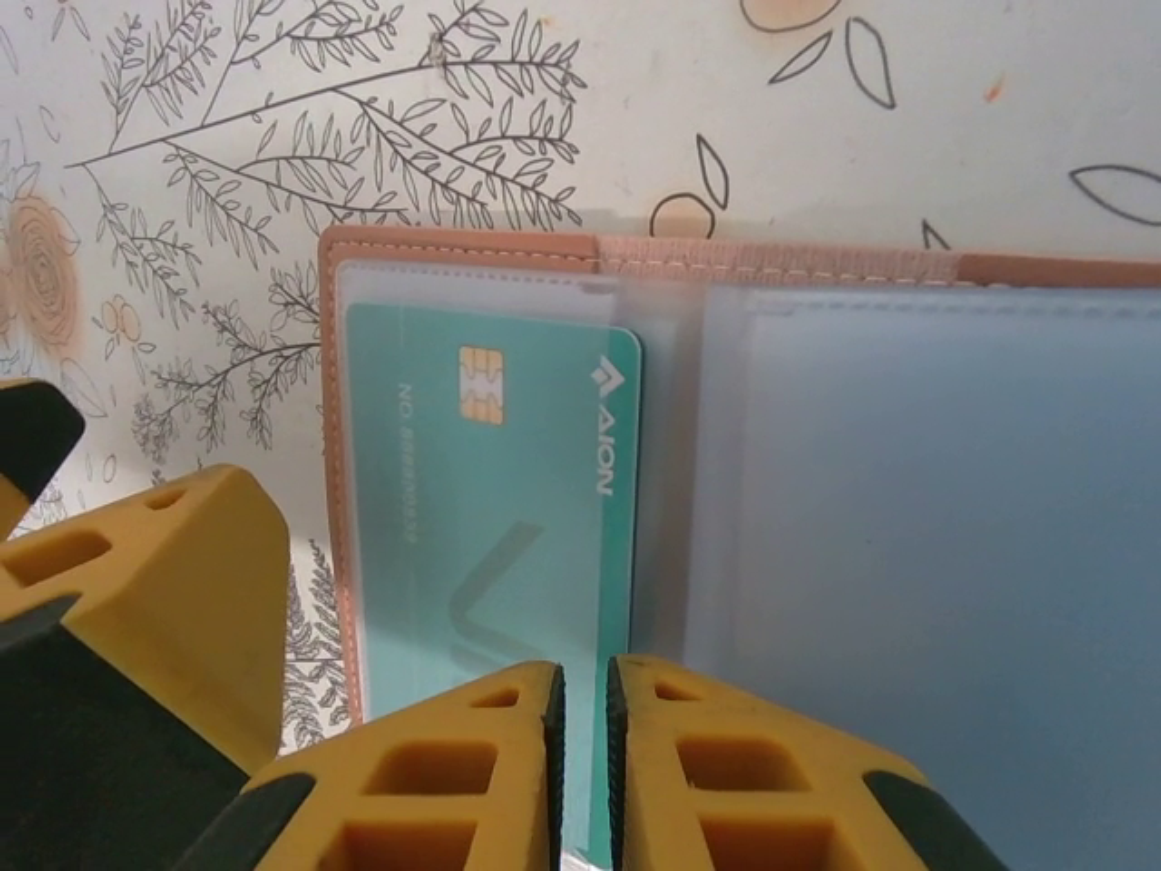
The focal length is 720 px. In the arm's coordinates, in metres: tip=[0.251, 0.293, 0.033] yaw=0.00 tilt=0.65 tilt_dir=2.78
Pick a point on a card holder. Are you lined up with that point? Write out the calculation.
Card holder: pixel (871, 527)
Going straight down, the gripper lands at: (636, 653)
Error right in the picture ≈ 0.030 m
Error up in the picture ≈ 0.025 m
Picture right, in the arm's axes = (cos(yaw), sin(yaw)) = (cos(0.00), sin(0.00)) = (1.000, 0.000)
Picture up, in the arm's axes = (-sin(yaw), cos(yaw)) = (0.000, 1.000)
Move = error right × picture right + error up × picture up = 0.030 × (1.000, 0.000) + 0.025 × (0.000, 1.000) = (0.030, 0.025) m
Target = tip + move = (0.251, 0.293) + (0.030, 0.025) = (0.281, 0.318) m
Distance to move = √(0.030² + 0.025²) = 0.039 m
Lined up (within 0.02 m)? 0.039 ≥ 0.02, so no
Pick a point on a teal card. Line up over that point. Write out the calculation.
Teal card: pixel (490, 527)
Going straight down, the gripper lands at: (636, 653)
Error right in the picture ≈ -0.026 m
Error up in the picture ≈ 0.014 m
Picture right, in the arm's axes = (cos(yaw), sin(yaw)) = (cos(0.00), sin(0.00)) = (1.000, 0.000)
Picture up, in the arm's axes = (-sin(yaw), cos(yaw)) = (0.000, 1.000)
Move = error right × picture right + error up × picture up = -0.026 × (1.000, 0.000) + 0.014 × (0.000, 1.000) = (-0.026, 0.014) m
Target = tip + move = (0.251, 0.293) + (-0.026, 0.014) = (0.225, 0.307) m
Distance to move = √((-0.026)² + 0.014²) = 0.030 m
Already lined up (within 0.02 m)? 0.030 ≥ 0.02, so no
